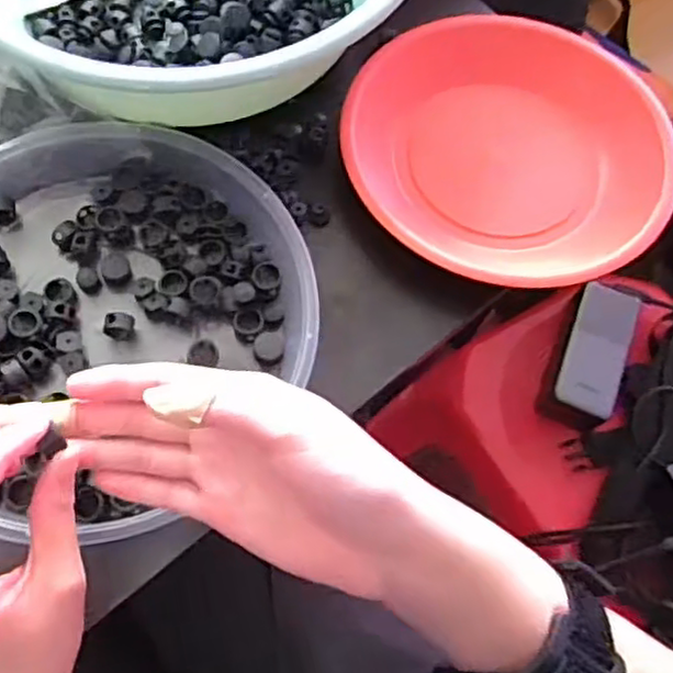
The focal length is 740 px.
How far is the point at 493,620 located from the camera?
28.6 cm

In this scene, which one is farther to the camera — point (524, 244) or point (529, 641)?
point (524, 244)

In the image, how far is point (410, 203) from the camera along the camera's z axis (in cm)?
46.5

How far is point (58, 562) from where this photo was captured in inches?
11.68

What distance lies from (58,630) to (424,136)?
350 mm

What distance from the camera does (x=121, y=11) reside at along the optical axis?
1.581 feet

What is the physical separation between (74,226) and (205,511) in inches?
7.75

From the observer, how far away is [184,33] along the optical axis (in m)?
0.473

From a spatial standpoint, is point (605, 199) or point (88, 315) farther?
point (605, 199)

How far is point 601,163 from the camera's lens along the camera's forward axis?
0.468 m

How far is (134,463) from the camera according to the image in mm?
315

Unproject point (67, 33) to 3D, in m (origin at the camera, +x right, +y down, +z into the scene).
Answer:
(-0.183, -0.206, 0.468)

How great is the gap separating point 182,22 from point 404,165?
180 mm

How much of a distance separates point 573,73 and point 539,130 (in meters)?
0.043

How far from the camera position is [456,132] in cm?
47.5

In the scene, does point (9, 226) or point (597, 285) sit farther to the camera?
point (597, 285)

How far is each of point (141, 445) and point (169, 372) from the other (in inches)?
1.37

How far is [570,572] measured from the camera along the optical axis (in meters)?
0.315

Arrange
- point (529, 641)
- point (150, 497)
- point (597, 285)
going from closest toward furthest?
point (529, 641) → point (150, 497) → point (597, 285)

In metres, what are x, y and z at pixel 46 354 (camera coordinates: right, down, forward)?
(-0.158, 0.009, 0.385)

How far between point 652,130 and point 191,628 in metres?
0.451

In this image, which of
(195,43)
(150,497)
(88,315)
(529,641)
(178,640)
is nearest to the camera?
(529,641)

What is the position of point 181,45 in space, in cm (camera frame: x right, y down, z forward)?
(-10.3, -19.2, 46.4)
